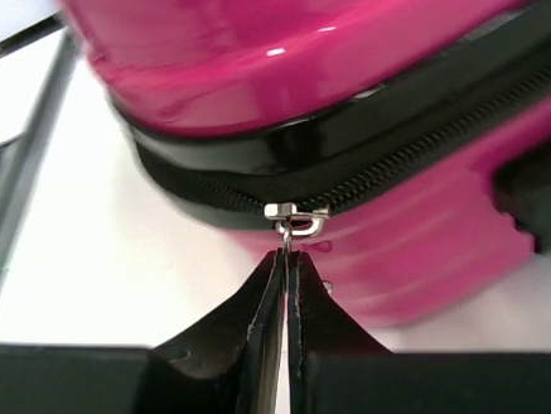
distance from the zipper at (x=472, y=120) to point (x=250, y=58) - 6.5 centimeters
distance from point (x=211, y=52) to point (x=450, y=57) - 6.3 centimeters
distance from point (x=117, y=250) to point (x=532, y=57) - 25.4 centimeters
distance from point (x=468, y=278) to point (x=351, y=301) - 4.9 centimeters
